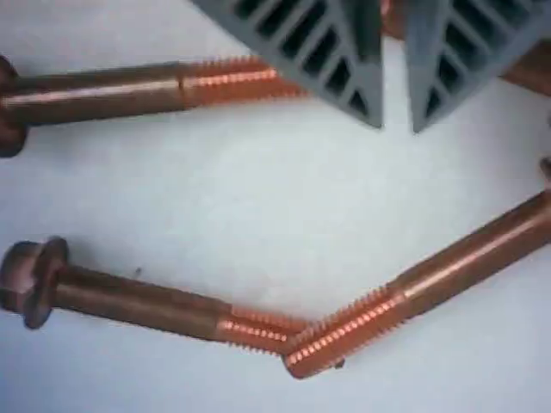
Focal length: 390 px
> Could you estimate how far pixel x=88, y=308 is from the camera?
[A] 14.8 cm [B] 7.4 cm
A
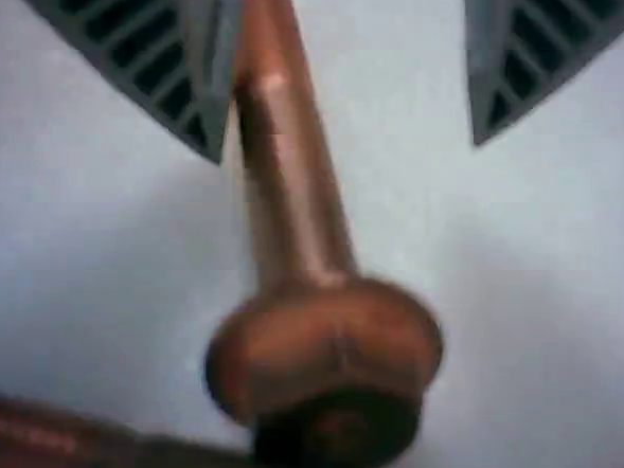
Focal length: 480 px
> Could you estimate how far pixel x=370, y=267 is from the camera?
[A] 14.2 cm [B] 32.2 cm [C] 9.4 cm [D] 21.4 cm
A
